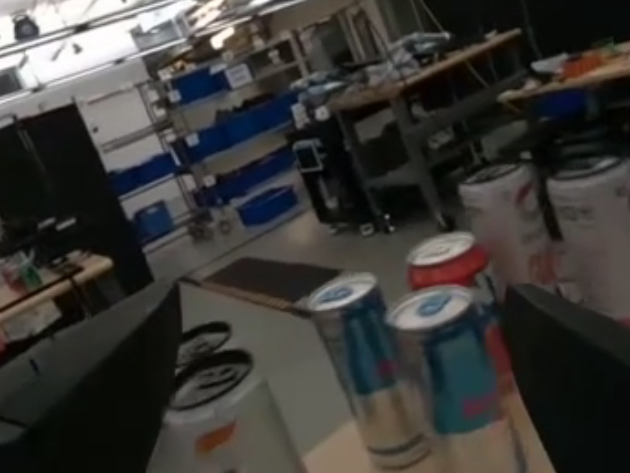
A robot computes the horizontal offset from the silver can at (x=225, y=422) to the blue can at (x=347, y=304) in image pixels, with x increasing rightward. Is that offset positive or negative?
Positive.

Cutting away the image from the top down, is the silver can at (x=225, y=422) gone before the blue can at (x=347, y=304)?
No.

If the image is split into two equal columns numbered 0 and 1 from the right, which holds the red can at (x=448, y=260), column 0 or column 1?
Column 0.

If the arm must grab whichever item is horizontally nearer the right edge of the image, which does it take, the blue can at (x=347, y=304) or the silver can at (x=225, y=422)?
The blue can.

Would a stick that only spans the distance from the camera to the red can at (x=448, y=260) be long enough to touch the silver can at (x=225, y=422) from the camera?
Yes.

Scanning the gripper right-to-left across the camera view, does it line up with the red can at (x=448, y=260) before or after crossing where it is now?
Before.

